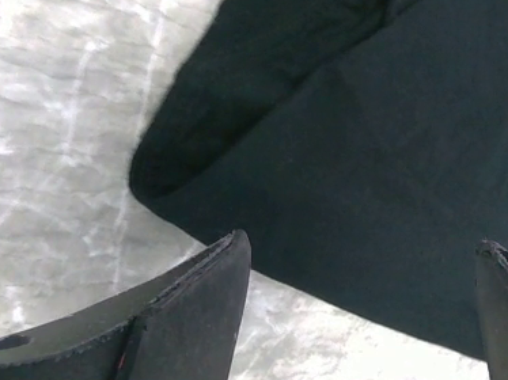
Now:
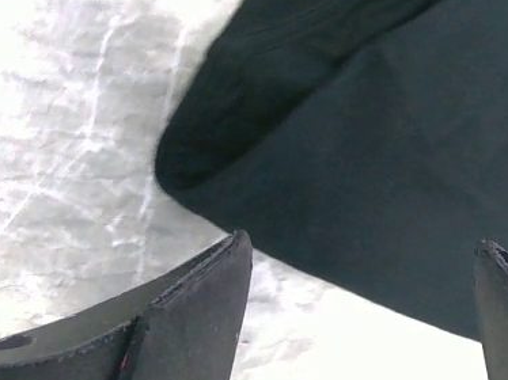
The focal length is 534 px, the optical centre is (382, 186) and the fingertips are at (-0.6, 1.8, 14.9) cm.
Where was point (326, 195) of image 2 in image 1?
[292, 204]
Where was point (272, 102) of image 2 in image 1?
[237, 117]
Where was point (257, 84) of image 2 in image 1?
[223, 102]
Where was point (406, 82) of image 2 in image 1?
[362, 97]
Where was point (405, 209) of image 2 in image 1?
[368, 217]
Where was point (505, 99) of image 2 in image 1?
[456, 113]
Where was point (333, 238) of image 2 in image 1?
[301, 246]
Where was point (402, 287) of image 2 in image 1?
[370, 293]
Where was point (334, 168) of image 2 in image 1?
[298, 178]
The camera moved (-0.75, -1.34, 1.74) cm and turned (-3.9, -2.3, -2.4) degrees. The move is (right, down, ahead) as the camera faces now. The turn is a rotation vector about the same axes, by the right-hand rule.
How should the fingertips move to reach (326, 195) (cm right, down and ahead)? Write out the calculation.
Match in image 1: (292, 204)
Lens distortion: small
Corrected for the turn = (292, 204) rotated by (3.9, 2.3, 2.4) degrees = (314, 164)
Parallax in y = 164 - 195 = -31 px
Pixels from centre = 164 - 186 = -22 px
Depth = (focal length · move down - pixels from centre · move ahead) / parallax = (534 · (-1.34) - (-22) · 1.74) / (-31) = (-715.56 - (-38.28)) / (-31) = -677.28 / (-31) = 21.8 cm
Right of the camera = (x - centre x) · depth / focal length = (326 - 382) · 21.8 / 534 = -2.3 cm
Down from the camera = (y - centre y) · depth / focal length = (195 - 186) · 21.8 / 534 = 0.4 cm
From the fingertips = (right, down, depth) - fingertips = (-2.3, 0.4, 21.8) - (-0.6, 1.8, 14.9) = (-1.7, -1.4, 6.9) cm
Between the fingers? no
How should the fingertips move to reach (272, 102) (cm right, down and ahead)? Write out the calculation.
Match in image 1: (237, 117)
Lens distortion: small
Corrected for the turn = (237, 117) rotated by (3.9, 2.3, 2.4) degrees = (262, 75)
Parallax in y = 75 - 102 = -27 px
Pixels from centre = 75 - 186 = -111 px
Depth = (focal length · move down - pixels from centre · move ahead) / parallax = (534 · (-1.34) - (-111) · 1.74) / (-27) = (-715.56 - (-193.14)) / (-27) = -522.42 / (-27) = 19.3 cm
Right of the camera = (x - centre x) · depth / focal length = (272 - 382) · 19.3 / 534 = -4.0 cm
Down from the camera = (y - centre y) · depth / focal length = (102 - 186) · 19.3 / 534 = -3.0 cm
From the fingertips = (right, down, depth) - fingertips = (-4.0, -3.0, 19.3) - (-0.6, 1.8, 14.9) = (-3.4, -4.8, 4.4) cm
Between the fingers? no
